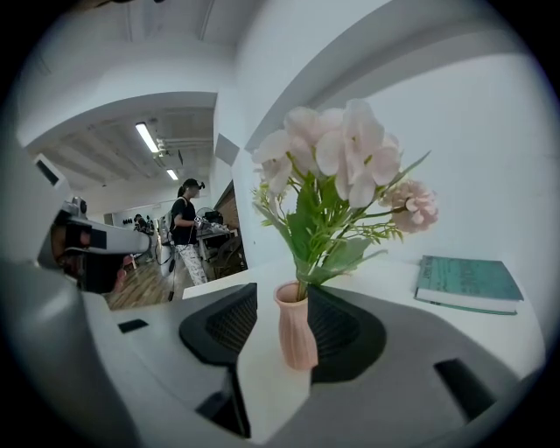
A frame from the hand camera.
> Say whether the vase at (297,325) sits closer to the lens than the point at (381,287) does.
Yes
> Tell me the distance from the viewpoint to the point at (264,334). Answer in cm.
About 20.1cm
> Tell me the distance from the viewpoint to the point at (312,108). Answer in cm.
About 51.9cm
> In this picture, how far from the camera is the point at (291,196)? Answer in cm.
About 78.9cm
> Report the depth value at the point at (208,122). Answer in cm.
About 231.6cm
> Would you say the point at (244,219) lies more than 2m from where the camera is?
No
